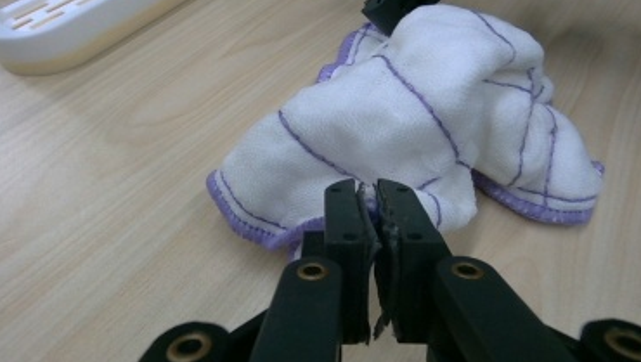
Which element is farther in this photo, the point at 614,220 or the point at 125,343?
the point at 614,220

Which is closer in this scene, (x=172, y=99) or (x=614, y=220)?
(x=614, y=220)

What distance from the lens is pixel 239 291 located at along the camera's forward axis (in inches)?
5.75

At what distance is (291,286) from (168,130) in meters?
0.156

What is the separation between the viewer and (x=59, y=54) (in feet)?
0.716

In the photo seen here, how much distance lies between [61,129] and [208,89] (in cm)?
7.7

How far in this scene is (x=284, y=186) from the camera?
0.136 metres

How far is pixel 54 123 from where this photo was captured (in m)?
0.202

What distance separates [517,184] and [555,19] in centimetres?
15.9

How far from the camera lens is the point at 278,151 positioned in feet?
0.431

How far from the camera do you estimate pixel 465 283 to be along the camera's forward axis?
0.064 metres

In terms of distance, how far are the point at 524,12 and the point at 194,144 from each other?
0.755 feet

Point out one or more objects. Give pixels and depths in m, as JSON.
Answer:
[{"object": "cloth", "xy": [420, 123], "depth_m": 0.131}]

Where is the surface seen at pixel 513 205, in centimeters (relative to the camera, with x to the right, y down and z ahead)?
(8.4, 1.1, 15.9)

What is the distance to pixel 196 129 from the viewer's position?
19.6 centimetres

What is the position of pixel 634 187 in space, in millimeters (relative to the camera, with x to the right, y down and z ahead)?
(145, 3, 166)

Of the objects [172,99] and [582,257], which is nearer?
[582,257]

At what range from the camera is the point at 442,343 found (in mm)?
69
